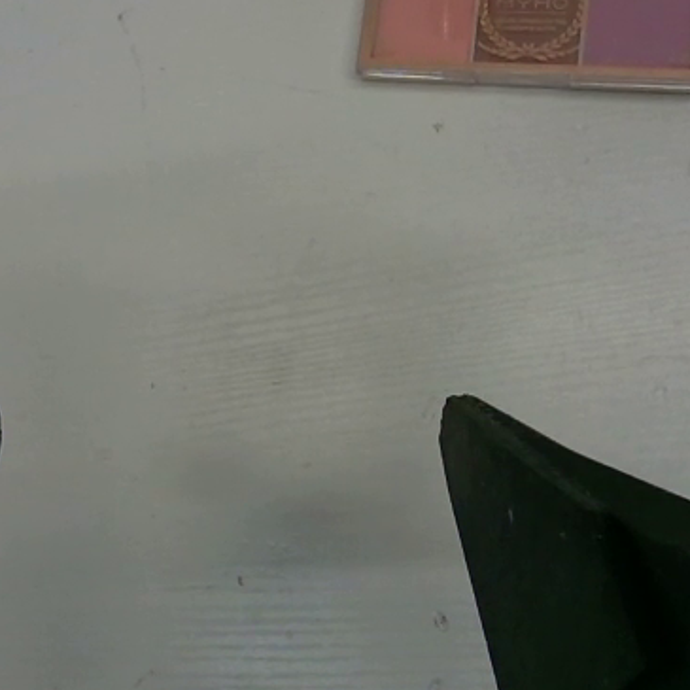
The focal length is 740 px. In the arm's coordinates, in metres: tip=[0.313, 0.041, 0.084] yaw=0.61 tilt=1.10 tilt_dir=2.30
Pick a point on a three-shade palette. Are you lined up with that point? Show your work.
Three-shade palette: pixel (556, 14)
Spot straight below the gripper: (293, 436)
Gap right in the image ~ 0.089 m
Gap up in the image ~ 0.128 m
Image right, in the arm's axes = (cos(yaw), sin(yaw)) = (cos(0.61), sin(0.61)) = (0.820, 0.573)
Image up, in the arm's axes = (-sin(yaw), cos(yaw)) = (-0.573, 0.820)
Move = gap right * image right + gap up * image up = 0.089 * (0.820, 0.573) + 0.128 * (-0.573, 0.820) = (0.000, 0.156) m
Target = tip + move = (0.313, 0.041) + (0.000, 0.156) = (0.313, 0.197) m
Distance to move = sqrt(0.000**2 + 0.156**2) = 0.156 m
Lined up (within 0.02 m)? 0.156 >= 0.02, so no
